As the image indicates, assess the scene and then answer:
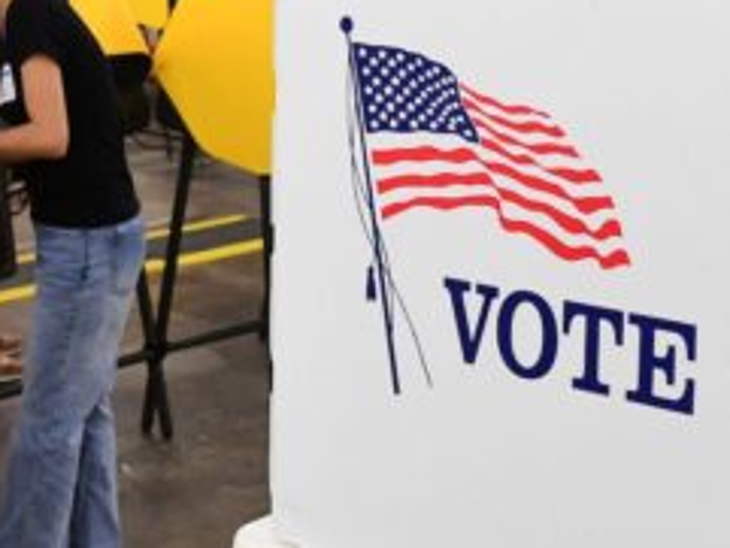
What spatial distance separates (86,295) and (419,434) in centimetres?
169

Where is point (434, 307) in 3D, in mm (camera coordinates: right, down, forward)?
(49, 23, 1173)

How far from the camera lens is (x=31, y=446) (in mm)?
2846

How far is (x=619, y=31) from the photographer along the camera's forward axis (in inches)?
41.4

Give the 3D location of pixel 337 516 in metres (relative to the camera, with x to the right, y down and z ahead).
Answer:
(-0.02, 0.18, 1.24)

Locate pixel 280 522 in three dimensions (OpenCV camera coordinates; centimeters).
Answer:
(-7, 19, 128)

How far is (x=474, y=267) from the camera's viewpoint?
1.15 meters

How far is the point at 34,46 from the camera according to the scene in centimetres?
270

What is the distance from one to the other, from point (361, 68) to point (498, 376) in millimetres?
248

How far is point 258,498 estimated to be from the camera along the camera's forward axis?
12.4 ft

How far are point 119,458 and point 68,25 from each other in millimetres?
1557

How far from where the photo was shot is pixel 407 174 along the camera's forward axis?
118 centimetres

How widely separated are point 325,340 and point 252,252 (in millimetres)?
5188

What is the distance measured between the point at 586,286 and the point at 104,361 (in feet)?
6.17

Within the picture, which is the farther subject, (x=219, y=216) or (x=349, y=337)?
(x=219, y=216)

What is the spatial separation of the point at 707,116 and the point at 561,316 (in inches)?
6.8

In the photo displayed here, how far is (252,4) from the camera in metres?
3.90

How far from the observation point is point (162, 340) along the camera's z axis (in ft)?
13.5

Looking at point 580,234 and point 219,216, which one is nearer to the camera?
point 580,234

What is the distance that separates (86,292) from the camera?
2.80 meters

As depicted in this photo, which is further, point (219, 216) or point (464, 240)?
point (219, 216)
